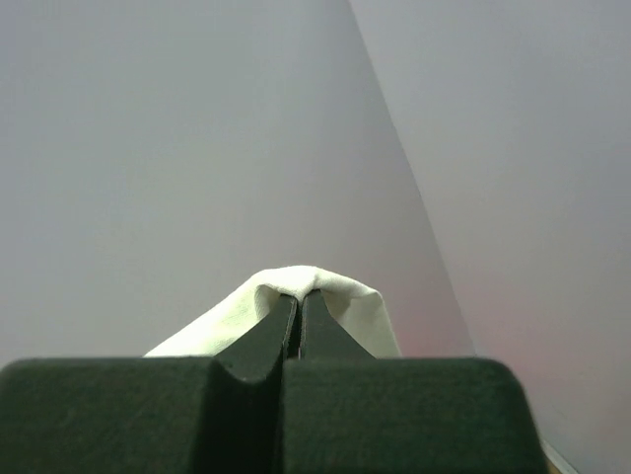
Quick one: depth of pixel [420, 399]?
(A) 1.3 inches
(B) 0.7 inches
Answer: (A) 1.3 inches
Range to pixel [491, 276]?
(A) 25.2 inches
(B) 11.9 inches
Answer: (A) 25.2 inches
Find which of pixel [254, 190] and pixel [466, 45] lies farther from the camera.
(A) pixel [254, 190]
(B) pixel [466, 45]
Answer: (A) pixel [254, 190]
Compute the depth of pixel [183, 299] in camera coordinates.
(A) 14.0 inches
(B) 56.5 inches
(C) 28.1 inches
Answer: (C) 28.1 inches
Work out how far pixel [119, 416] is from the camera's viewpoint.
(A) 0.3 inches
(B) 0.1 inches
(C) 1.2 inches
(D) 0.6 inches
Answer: (C) 1.2 inches
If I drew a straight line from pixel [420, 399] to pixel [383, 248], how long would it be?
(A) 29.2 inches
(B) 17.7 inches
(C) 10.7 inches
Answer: (A) 29.2 inches
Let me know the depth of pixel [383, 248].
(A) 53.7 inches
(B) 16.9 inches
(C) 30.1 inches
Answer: (C) 30.1 inches
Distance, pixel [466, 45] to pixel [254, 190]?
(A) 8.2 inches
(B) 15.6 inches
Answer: (B) 15.6 inches
